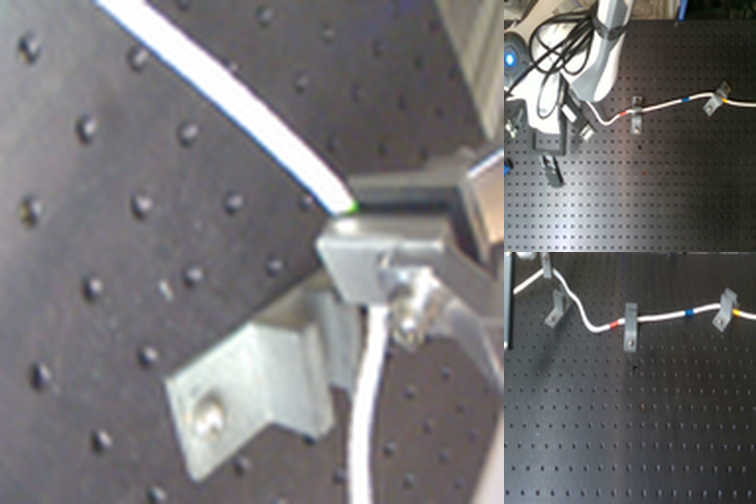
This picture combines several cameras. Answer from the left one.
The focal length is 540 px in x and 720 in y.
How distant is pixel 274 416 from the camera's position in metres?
0.192

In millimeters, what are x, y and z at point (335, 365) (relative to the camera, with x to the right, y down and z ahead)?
(31, 32, 197)

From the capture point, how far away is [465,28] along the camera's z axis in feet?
1.843

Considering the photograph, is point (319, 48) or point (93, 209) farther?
point (319, 48)

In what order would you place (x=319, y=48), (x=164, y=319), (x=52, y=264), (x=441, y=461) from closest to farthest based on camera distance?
(x=52, y=264)
(x=164, y=319)
(x=319, y=48)
(x=441, y=461)

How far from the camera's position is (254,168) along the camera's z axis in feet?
0.627

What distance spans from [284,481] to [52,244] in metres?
0.114

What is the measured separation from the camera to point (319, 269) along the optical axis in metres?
0.213

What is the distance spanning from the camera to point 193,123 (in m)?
0.175

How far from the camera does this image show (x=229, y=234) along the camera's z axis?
0.606ft

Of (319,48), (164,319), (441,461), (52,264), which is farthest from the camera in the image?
(441,461)

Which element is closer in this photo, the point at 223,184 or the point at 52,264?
the point at 52,264

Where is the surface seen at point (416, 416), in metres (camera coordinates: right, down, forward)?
(0.083, 0.062, 0.260)

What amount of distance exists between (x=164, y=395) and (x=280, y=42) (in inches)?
4.20

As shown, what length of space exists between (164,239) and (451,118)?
184 millimetres

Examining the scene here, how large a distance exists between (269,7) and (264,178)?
50 millimetres

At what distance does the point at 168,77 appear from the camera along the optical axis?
16.8 cm

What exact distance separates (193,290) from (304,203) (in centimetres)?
5.9

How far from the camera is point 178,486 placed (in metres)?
0.173

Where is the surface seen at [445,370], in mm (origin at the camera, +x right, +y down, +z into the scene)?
(106, 49, 279)

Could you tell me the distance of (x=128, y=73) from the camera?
0.159 meters
